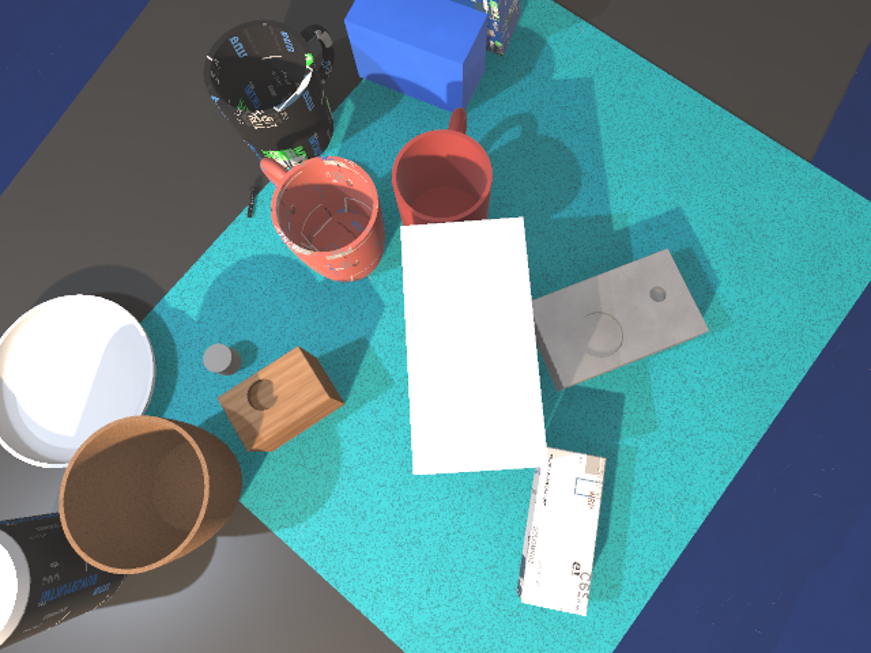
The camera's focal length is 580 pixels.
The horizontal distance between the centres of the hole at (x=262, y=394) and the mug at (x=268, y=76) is 0.237 metres.
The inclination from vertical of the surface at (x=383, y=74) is 0°.
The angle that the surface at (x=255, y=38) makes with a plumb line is 1°.
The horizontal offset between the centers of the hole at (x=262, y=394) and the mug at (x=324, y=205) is 0.135 metres.
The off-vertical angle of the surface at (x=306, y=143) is 2°.
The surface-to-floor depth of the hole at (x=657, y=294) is 0.005 metres.
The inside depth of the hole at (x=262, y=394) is 0.007 metres.
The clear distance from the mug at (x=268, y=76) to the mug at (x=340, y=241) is 0.018 metres.
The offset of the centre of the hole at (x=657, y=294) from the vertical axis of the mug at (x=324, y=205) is 0.245 metres.
